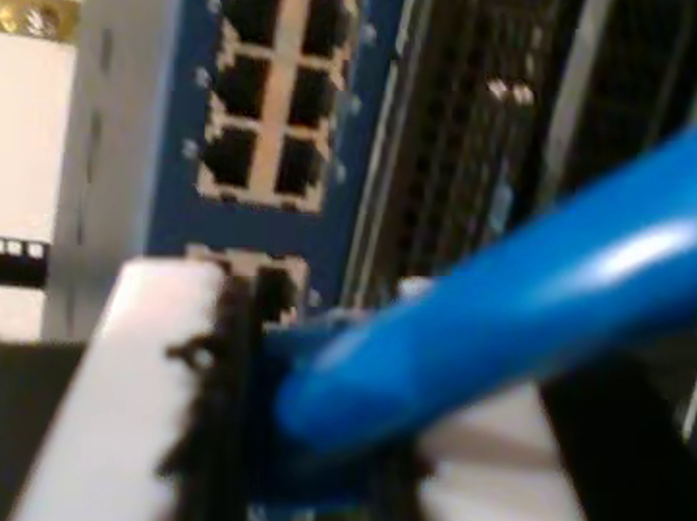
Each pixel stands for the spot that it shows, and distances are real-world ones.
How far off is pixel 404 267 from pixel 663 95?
0.062 m

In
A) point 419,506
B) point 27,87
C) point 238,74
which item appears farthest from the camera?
point 27,87

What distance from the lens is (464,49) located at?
230 mm

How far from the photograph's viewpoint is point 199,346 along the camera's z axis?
9.0 centimetres

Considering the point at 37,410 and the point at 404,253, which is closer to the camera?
the point at 37,410

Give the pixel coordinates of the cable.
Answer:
[638, 257]

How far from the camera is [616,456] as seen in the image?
0.258 feet

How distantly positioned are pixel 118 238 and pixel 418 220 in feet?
0.241

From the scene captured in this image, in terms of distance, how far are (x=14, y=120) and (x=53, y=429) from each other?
2.836 m

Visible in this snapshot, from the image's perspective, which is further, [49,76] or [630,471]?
[49,76]

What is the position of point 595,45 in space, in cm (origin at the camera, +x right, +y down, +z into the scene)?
(4.8, -4.2, 23.1)

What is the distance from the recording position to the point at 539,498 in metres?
0.074

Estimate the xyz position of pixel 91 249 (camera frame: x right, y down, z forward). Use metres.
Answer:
(-0.071, -0.003, 0.325)

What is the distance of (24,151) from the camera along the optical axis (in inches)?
110.18

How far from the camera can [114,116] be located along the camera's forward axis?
0.977ft

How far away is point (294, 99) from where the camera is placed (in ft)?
0.762

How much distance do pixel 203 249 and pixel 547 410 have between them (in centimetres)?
15.8

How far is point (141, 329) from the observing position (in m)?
0.093
